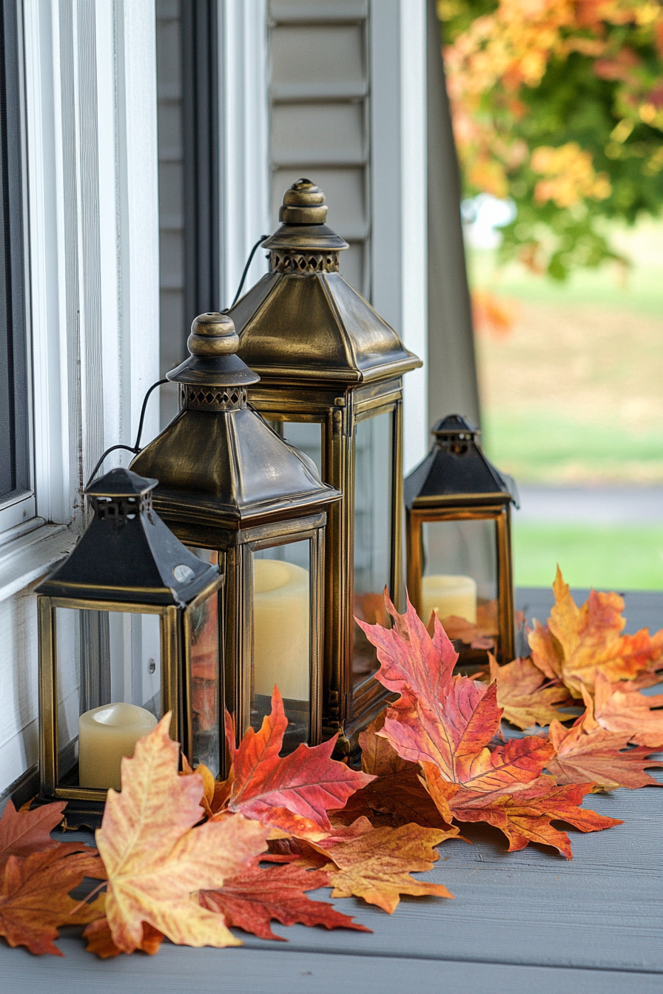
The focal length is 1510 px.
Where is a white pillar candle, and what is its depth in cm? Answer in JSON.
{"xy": [281, 629], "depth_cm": 104.8}
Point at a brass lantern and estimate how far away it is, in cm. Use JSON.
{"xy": [337, 430], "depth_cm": 108.4}
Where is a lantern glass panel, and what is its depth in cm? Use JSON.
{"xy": [372, 533], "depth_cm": 119.3}
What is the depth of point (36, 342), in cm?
106.6
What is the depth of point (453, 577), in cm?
128.7
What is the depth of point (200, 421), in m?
1.01
